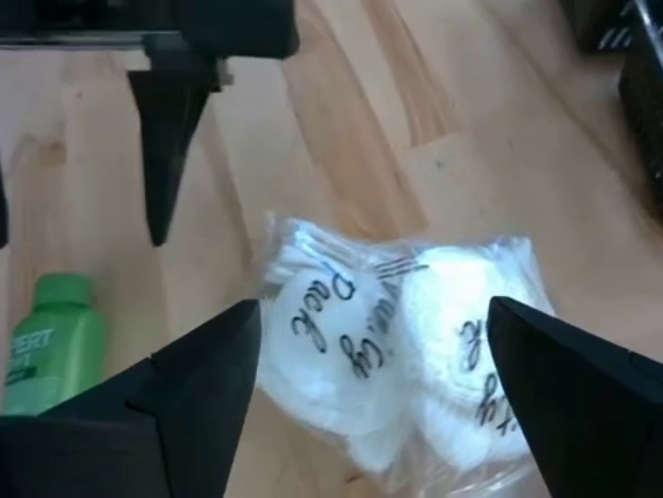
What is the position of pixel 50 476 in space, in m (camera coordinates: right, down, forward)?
(-0.025, 0.020, 0.040)

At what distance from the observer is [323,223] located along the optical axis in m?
0.226

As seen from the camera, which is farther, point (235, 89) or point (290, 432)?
point (235, 89)

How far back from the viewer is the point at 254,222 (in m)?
0.231

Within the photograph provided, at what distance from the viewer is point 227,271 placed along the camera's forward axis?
0.723ft

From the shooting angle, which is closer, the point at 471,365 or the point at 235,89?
the point at 471,365

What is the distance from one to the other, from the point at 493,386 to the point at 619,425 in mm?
94

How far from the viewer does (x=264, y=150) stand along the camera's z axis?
0.250m

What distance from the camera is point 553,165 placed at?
8.95 inches

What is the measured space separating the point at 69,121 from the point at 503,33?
0.887 feet

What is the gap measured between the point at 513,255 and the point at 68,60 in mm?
304

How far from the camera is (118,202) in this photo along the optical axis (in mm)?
245

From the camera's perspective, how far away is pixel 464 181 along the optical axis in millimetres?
228

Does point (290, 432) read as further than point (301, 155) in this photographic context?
No

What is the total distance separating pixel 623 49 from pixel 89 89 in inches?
12.69

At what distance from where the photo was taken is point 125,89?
0.283 metres

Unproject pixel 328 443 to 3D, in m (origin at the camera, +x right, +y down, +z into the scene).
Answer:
(-0.001, 0.079, 0.183)
